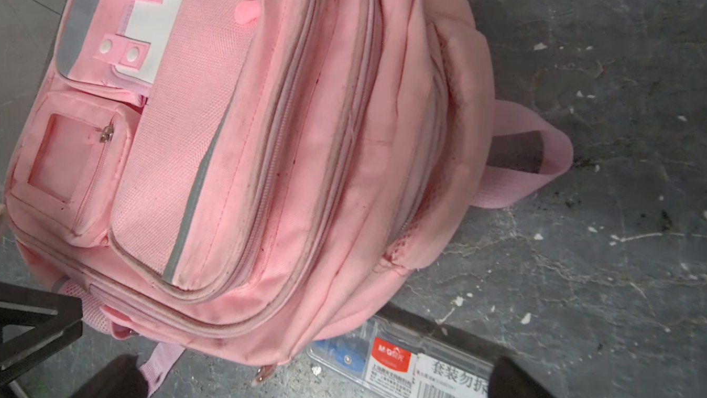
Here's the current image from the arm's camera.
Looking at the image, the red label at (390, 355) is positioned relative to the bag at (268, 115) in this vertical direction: down.
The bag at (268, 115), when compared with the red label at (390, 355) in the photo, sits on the left.
